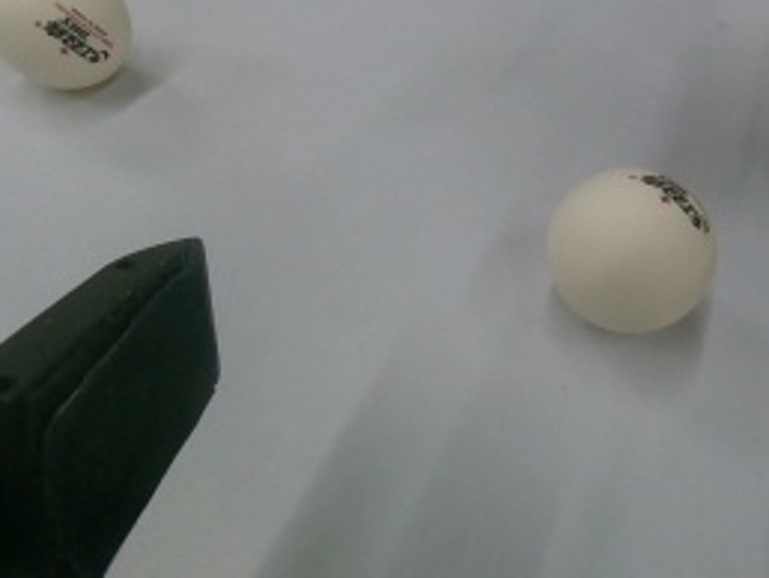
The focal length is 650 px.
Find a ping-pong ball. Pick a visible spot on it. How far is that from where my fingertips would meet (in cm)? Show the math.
Where the fingertips would meet: at (508, 263), depth ≈ 11.4 cm
Ping-pong ball: at (630, 242), depth ≈ 14.1 cm
Ahead = object depth - fingertip depth = 14.1 - 11.4 = 2.7 cm
Right of the fingertips ≈ 2.9 cm
Down from the fingertips ≈ -0.3 cm
Distance = √(ahead² + right² + down²) = √(2.7² + 2.9² + (-0.3)²) = 4.0 cm
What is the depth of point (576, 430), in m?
0.147
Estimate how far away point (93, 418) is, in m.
0.063
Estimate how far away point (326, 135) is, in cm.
21.1
